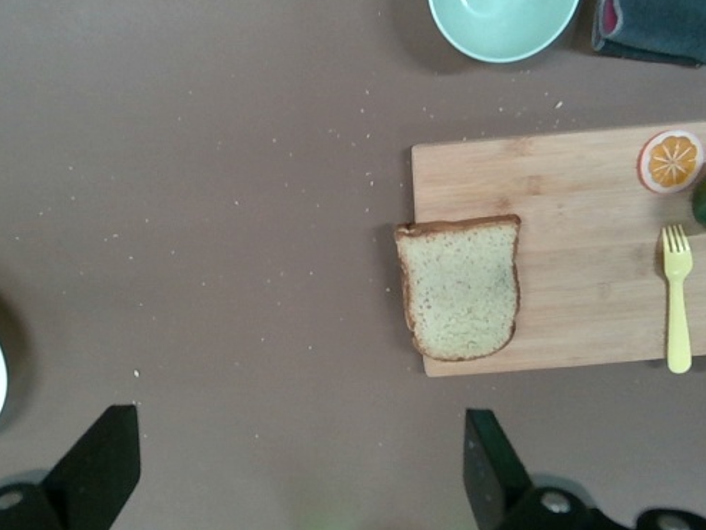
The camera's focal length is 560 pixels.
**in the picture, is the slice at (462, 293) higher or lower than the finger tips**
The slice at (462, 293) is higher in the picture.

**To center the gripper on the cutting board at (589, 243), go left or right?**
Right!

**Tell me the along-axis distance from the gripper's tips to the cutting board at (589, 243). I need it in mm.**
It's 358 millimetres.

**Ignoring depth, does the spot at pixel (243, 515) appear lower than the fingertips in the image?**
Yes.

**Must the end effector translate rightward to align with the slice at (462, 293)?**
yes

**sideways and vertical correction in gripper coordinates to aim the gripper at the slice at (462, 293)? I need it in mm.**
Go 126 millimetres to the right and 50 millimetres down.

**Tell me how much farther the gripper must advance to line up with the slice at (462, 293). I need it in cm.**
Estimated 35 centimetres.

